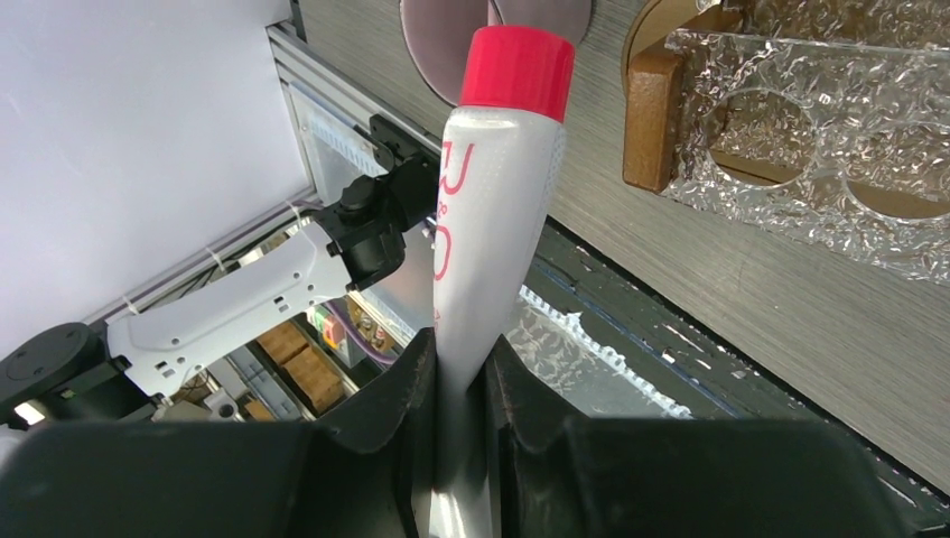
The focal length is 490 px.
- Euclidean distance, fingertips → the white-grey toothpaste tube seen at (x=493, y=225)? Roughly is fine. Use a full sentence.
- Measured from the fingertips, the white-grey toothpaste tube seen at (x=493, y=225) is 5 cm away.
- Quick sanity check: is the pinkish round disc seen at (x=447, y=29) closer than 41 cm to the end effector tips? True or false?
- True.
